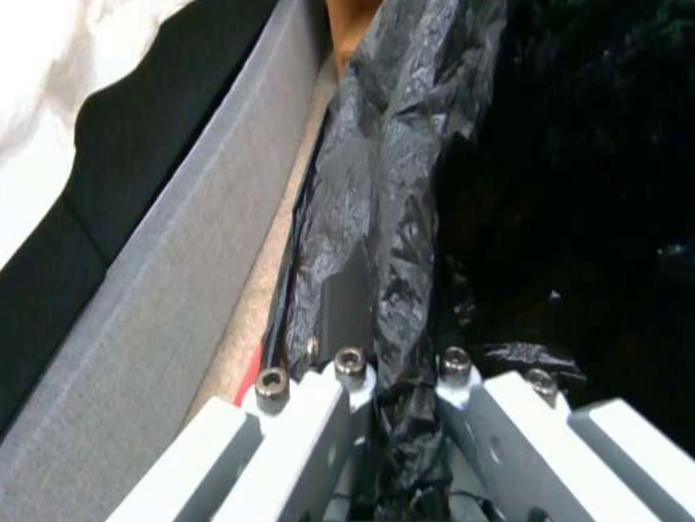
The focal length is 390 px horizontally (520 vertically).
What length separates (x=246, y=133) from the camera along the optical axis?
2.124ft

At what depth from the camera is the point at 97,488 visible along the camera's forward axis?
1.300 feet

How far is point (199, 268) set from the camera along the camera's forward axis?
0.538 meters

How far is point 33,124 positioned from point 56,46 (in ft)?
0.167

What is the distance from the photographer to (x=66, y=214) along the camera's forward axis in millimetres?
384

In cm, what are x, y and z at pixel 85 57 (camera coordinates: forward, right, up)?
(33.2, -22.6, 13.2)

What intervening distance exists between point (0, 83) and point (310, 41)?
730 mm

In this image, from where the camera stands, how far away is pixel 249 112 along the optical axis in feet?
2.155

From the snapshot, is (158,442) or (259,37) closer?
(158,442)

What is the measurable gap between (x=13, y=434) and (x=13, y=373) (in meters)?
0.040

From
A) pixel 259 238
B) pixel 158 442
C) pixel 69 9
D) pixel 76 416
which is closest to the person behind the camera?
pixel 69 9

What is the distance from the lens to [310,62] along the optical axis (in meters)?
0.912

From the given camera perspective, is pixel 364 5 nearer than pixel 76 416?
No

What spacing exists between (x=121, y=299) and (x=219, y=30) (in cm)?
36.9

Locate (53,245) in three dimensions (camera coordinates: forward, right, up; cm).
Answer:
(37.1, -28.6, 1.1)

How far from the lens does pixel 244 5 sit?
2.290 ft

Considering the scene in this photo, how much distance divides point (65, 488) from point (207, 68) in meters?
0.452

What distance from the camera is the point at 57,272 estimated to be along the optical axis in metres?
0.375

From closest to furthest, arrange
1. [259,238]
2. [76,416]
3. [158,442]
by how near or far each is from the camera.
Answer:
[76,416], [158,442], [259,238]

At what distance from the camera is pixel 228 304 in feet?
1.976

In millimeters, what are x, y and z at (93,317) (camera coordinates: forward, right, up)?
(405, -269, -45)

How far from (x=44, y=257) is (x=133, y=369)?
0.423ft

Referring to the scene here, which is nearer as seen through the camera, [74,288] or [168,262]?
[74,288]
